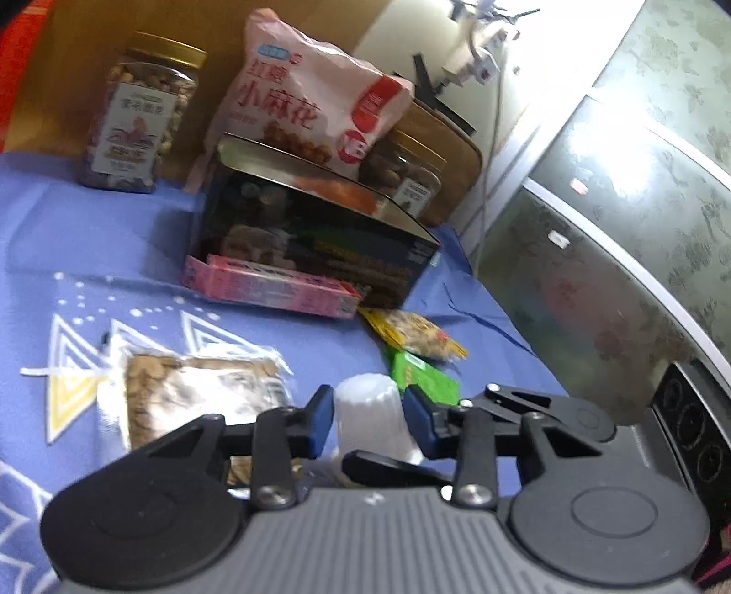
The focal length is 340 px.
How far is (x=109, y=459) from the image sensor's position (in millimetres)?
94

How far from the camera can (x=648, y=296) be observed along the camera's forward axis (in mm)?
449

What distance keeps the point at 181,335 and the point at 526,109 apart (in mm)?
754

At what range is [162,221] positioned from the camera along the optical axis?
0.794ft

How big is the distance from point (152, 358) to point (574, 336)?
24.89 inches

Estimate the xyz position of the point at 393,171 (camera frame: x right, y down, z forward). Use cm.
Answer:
(2.6, -19.3, 42.8)

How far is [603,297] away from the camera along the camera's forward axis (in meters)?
0.511

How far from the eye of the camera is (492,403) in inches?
6.82

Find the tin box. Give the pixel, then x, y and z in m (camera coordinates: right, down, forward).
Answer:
(320, 237), at (-0.038, -0.055, 0.238)

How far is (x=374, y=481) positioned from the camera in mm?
129

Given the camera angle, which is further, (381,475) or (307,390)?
(307,390)

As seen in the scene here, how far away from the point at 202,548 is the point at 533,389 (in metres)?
0.415

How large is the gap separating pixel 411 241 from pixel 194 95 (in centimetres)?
30.3

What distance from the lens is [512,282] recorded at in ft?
2.091

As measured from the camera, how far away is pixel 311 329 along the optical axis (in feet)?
0.788

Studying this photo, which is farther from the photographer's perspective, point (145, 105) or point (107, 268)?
point (145, 105)

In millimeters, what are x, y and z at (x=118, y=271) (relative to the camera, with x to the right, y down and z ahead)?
(-157, -27, 165)

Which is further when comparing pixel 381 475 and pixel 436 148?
pixel 436 148

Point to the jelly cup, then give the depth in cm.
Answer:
[370,411], 14.1 cm
